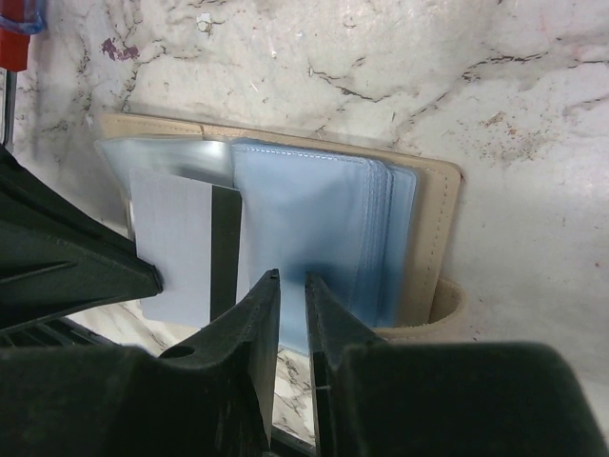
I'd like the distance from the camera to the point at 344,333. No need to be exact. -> Roughly 0.08 metres.
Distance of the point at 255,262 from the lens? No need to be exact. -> The depth is 0.16 metres.
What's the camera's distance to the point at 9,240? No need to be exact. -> I'd say 0.15 metres.
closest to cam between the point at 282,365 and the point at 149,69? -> It looks like the point at 149,69 is nearer.
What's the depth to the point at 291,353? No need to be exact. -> 0.19 metres or so.
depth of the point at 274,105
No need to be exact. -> That's 0.14 metres.
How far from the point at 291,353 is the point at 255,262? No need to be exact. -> Roughly 0.06 metres in a straight line.
